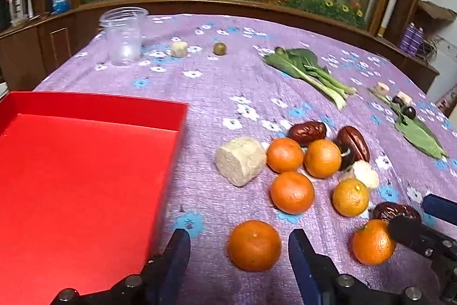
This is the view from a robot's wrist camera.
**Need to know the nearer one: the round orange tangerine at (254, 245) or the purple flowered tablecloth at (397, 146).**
The closer one is the round orange tangerine.

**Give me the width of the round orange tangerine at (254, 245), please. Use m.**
I'd say 0.035 m.

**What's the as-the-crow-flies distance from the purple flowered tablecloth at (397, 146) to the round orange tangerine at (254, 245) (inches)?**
Somewhere around 10.9 in.

